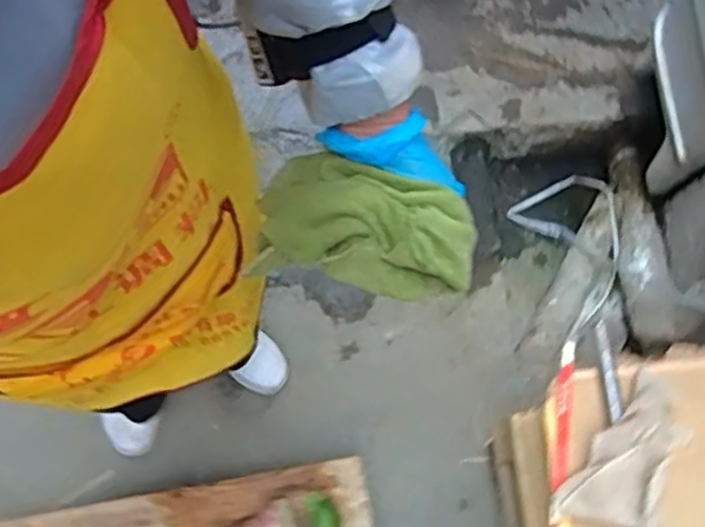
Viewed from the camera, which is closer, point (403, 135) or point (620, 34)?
point (403, 135)

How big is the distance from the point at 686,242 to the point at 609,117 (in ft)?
0.975

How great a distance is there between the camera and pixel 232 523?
1193mm

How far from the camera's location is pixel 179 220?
0.495 metres

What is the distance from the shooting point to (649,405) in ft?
2.997

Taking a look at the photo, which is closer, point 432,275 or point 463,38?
point 432,275

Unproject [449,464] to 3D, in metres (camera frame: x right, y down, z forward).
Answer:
(0.183, 0.380, 1.390)

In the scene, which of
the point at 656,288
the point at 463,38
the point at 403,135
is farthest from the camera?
the point at 463,38

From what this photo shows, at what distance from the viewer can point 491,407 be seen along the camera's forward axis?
1.414m

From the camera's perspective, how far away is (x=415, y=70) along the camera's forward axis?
19.18 inches

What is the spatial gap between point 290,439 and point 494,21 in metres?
0.970

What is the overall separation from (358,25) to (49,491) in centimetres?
114.1

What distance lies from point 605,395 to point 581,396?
3.0 cm

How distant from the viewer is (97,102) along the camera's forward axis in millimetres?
272

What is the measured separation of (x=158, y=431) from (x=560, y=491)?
790mm

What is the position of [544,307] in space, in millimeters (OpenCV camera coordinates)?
(417, 97, 1600)

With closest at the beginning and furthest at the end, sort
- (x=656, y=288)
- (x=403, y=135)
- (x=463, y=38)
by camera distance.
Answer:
(x=403, y=135)
(x=656, y=288)
(x=463, y=38)

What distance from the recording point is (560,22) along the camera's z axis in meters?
1.590

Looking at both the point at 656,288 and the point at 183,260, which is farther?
the point at 656,288

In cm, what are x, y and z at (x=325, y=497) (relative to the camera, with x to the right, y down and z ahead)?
(-4.3, 38.9, 122.0)

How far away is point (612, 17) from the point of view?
5.323 feet

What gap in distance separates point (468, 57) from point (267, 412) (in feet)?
2.772

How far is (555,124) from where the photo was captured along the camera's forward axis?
5.099 ft
